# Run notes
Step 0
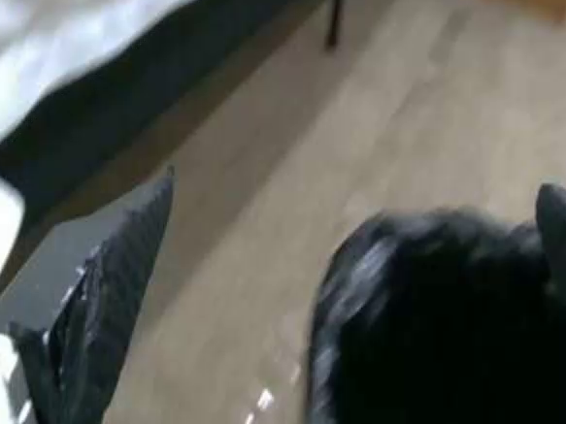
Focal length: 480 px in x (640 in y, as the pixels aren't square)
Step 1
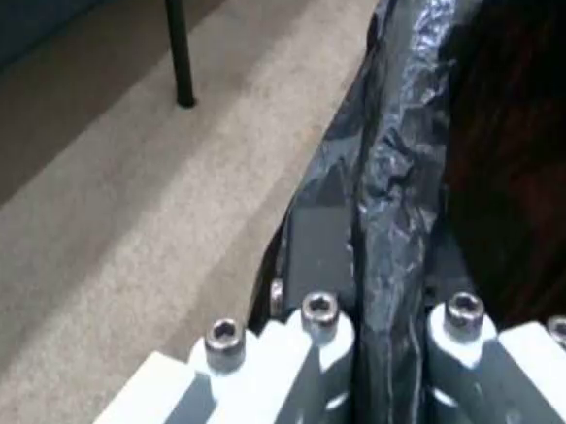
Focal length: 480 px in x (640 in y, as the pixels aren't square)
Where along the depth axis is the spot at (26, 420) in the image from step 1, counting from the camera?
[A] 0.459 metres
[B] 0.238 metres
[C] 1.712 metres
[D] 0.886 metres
A
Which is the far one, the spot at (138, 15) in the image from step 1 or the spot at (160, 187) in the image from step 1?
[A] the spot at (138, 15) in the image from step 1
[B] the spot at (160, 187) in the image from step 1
A
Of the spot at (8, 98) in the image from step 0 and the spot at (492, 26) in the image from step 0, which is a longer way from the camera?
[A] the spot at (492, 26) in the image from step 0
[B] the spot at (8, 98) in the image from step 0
A
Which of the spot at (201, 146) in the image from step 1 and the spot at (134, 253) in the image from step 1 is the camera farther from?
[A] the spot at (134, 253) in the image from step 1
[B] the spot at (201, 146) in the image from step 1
B
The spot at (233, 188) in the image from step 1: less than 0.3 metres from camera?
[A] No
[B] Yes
A
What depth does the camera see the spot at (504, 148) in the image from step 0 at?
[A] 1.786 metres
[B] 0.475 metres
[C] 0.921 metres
C
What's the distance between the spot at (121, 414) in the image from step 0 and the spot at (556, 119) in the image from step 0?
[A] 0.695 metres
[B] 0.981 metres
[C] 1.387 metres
B
